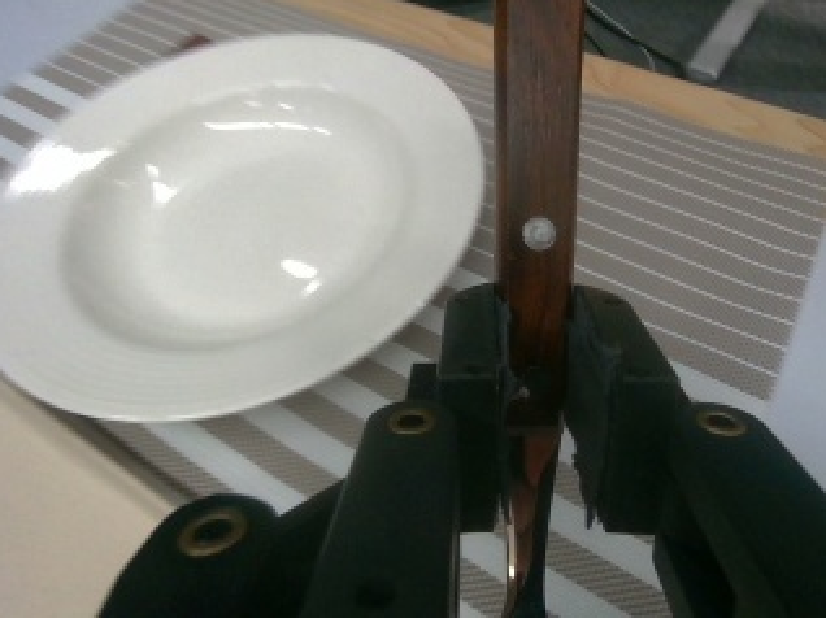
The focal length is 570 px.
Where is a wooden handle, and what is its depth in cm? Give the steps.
Position in the image: (536, 27)
Opposite edges: (496, 207), (576, 210)
Apparent size = √((576 − 496)² + (210 − 207)²) = 80 px
Real size ≈ 1.2 cm
Depth = focal length × real size / apparent size = 570 × 1.2 / 80 = 8.6 cm
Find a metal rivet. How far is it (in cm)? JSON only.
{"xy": [541, 234], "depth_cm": 8.4}
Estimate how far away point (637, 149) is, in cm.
28.9
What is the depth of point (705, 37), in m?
1.341
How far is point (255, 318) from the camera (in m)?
0.234
